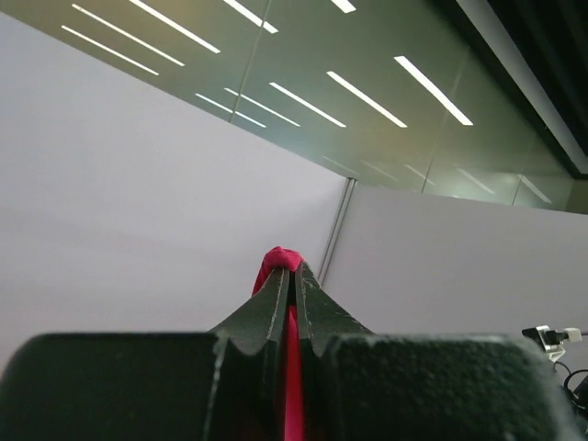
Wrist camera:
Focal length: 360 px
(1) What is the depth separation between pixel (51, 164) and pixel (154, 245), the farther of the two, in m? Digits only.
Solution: 0.168
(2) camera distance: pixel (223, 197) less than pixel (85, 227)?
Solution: no
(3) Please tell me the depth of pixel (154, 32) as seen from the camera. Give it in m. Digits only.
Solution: 0.914
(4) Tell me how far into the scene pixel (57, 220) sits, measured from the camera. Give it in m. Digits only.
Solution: 0.774
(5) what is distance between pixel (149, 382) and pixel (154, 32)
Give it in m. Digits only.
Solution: 1.078
